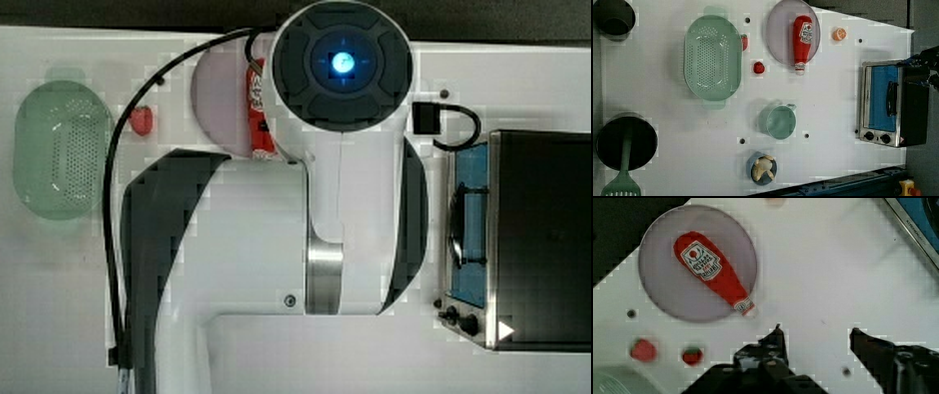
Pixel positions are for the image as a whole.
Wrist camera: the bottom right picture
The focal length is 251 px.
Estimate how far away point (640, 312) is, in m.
0.535
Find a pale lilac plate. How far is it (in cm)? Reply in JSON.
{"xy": [666, 292], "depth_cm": 52.8}
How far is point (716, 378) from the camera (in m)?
0.098
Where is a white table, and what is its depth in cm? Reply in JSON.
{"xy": [838, 271], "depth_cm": 53.3}
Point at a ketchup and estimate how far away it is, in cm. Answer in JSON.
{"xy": [715, 278], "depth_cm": 49.0}
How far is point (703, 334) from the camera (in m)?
0.537
